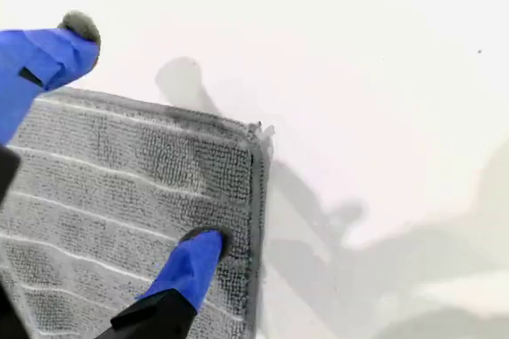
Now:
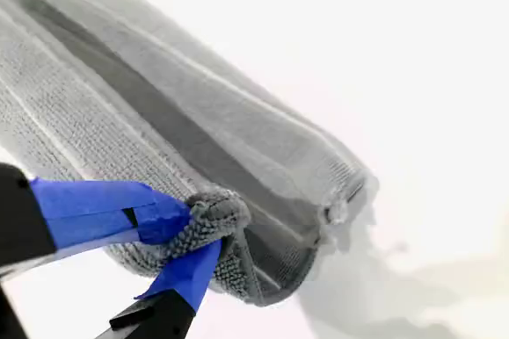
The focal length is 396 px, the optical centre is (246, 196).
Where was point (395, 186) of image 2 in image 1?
[394, 305]
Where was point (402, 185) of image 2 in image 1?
[402, 303]
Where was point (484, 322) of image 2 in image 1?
out of view
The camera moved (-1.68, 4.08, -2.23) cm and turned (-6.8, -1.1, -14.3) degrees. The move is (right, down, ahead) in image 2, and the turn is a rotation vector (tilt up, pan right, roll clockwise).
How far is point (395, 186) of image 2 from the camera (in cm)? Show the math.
In image 1: (394, 305)
Lens distortion: small
With the camera's turn undone = (394, 305) rotated by (6.8, 1.1, 14.3) degrees = (373, 290)
Shift in y = 290 - 186 = 104 px
Pixels from centre = 290 - 196 = 94 px
Depth = (focal length * move down - pixels from centre * move ahead) / shift = (396 * 4.08 - 94 * (-2.23)) / 104 = (1615.68 - (-209.62)) / 104 = 1825.3 / 104 = 17.6 cm
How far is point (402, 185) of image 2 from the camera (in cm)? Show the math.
In image 1: (402, 303)
Lens distortion: small
With the camera's turn undone = (402, 303) rotated by (6.8, 1.1, 14.3) degrees = (381, 290)
Shift in y = 290 - 185 = 105 px
Pixels from centre = 290 - 196 = 94 px
Depth = (focal length * move down - pixels from centre * move ahead) / shift = (396 * 4.08 - 94 * (-2.23)) / 105 = (1615.68 - (-209.62)) / 105 = 1825.3 / 105 = 17.4 cm
